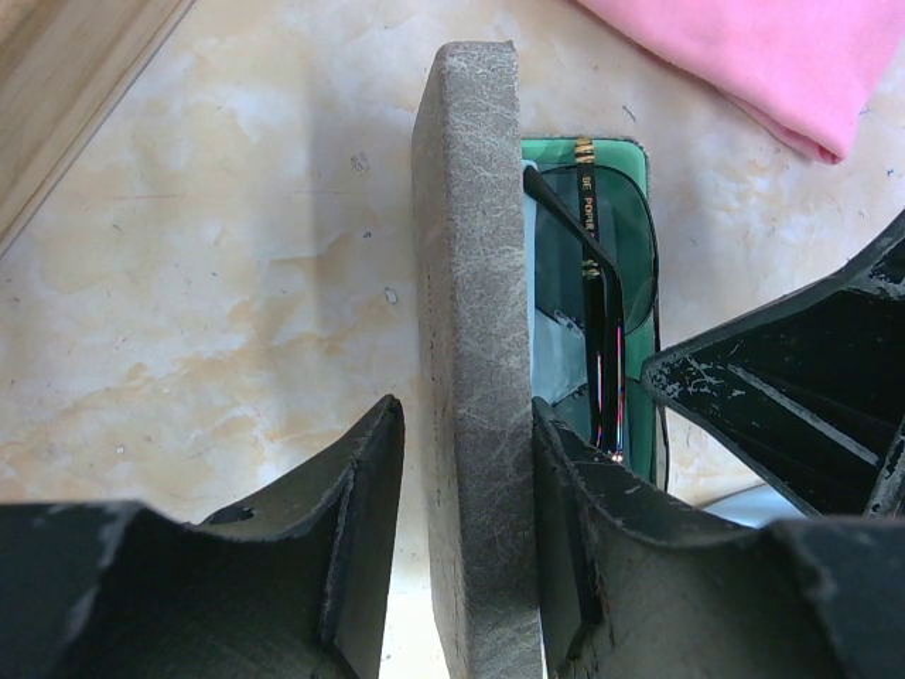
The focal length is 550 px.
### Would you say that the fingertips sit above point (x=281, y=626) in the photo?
Yes.

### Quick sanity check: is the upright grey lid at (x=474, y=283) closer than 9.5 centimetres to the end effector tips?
Yes

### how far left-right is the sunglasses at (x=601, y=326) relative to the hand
The sideways correction needed to align the end effector with the sunglasses at (x=601, y=326) is 45 millimetres right.

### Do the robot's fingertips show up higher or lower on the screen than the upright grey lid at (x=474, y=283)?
In the photo, the robot's fingertips appear lower than the upright grey lid at (x=474, y=283).

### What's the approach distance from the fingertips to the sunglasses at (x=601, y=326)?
The approach-axis offset between the TCP and the sunglasses at (x=601, y=326) is 38 millimetres.

